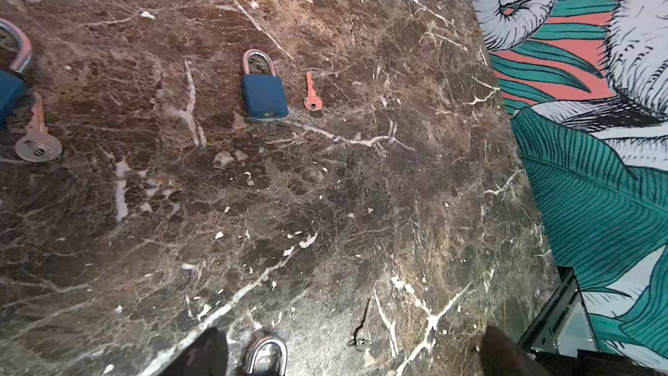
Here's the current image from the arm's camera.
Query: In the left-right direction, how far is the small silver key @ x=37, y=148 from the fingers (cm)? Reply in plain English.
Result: For the fingers to line up with the small silver key @ x=37, y=148, the hand should shift 19.0 centimetres left.
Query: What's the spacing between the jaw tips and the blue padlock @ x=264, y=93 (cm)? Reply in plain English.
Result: From the fingertips, the distance to the blue padlock @ x=264, y=93 comes to 22.5 centimetres.
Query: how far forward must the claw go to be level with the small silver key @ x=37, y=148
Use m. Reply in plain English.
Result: The along-axis distance from the fingertips to the small silver key @ x=37, y=148 works out to 0.104 metres.
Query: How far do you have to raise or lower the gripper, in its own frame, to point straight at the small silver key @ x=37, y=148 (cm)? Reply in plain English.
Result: The up/down offset of the small silver key @ x=37, y=148 from the tool axis, in the tool frame, is 2.6 centimetres up.
